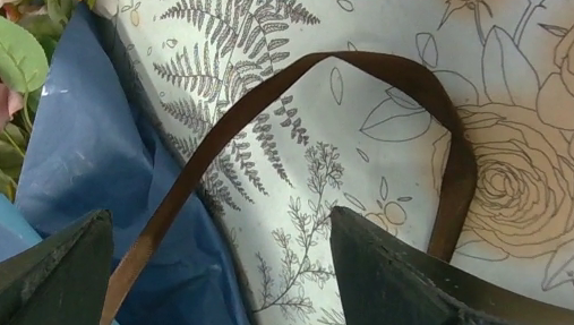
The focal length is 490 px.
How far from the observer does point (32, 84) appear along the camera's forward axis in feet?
0.745

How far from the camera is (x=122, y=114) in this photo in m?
0.236

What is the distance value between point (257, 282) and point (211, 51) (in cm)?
11.4

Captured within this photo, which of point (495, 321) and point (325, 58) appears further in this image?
point (325, 58)

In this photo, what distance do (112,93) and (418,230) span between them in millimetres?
159

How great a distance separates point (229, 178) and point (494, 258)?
0.121 m

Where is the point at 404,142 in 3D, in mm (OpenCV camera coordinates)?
(35, -6, 154)

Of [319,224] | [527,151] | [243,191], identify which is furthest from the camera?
[243,191]

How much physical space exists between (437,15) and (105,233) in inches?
4.28

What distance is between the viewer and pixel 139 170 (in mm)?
237

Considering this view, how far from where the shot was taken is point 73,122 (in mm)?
228

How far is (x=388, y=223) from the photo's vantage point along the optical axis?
16.9 cm

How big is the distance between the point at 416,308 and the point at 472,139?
0.211 ft

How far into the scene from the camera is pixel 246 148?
8.36 inches

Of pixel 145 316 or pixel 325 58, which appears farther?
pixel 145 316

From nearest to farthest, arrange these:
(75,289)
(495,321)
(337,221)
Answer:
(495,321) < (75,289) < (337,221)

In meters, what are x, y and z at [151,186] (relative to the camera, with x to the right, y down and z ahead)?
(-0.067, 0.012, 0.236)

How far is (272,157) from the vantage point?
0.661 feet

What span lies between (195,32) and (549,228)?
151 mm

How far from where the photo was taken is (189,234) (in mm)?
243

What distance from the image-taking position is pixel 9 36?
207 millimetres

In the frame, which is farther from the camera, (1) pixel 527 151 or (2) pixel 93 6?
(2) pixel 93 6

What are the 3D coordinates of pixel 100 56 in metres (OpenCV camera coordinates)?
(-0.095, -0.054, 0.238)
